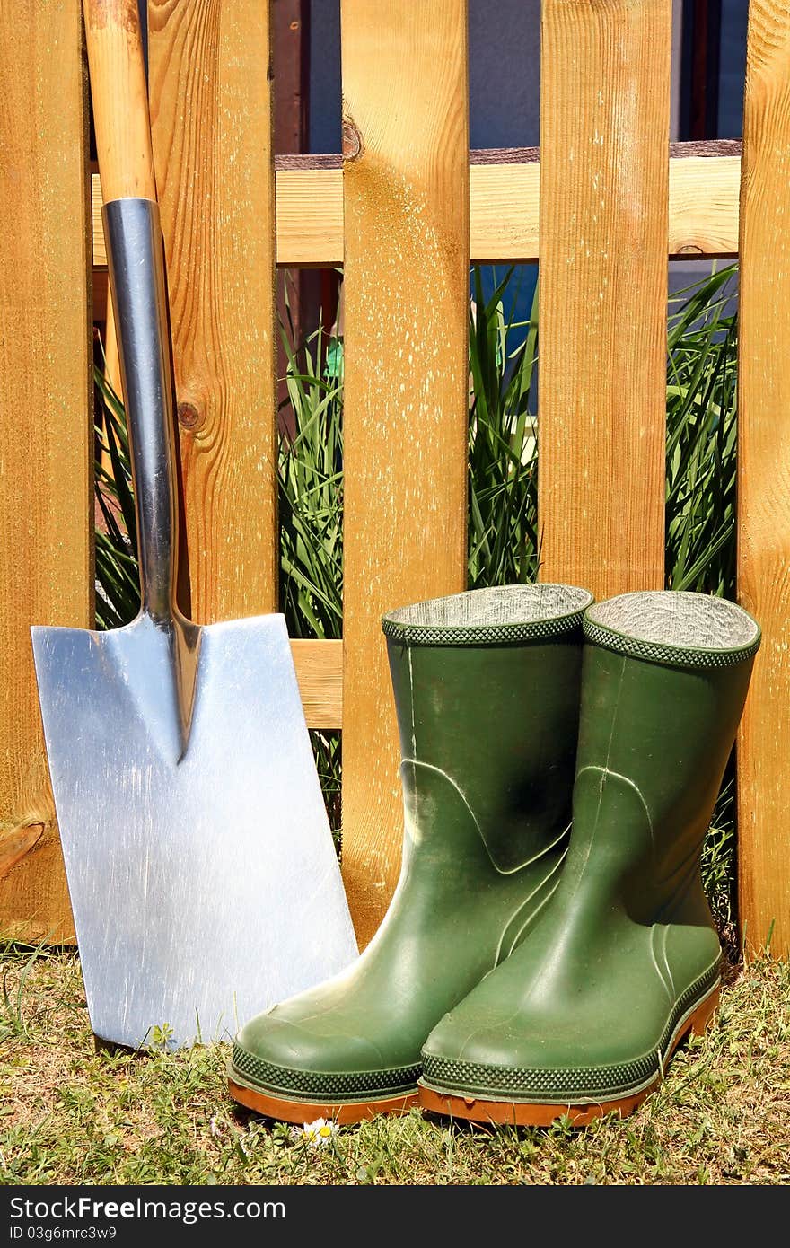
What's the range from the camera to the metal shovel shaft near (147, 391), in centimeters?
Close to 116.9 cm.

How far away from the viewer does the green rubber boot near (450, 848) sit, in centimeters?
It's about 105.0 cm away.

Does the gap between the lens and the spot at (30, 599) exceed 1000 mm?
Yes

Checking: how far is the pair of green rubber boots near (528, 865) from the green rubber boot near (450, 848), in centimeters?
About 5.8 cm apart.

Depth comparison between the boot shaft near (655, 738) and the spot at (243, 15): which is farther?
the spot at (243, 15)

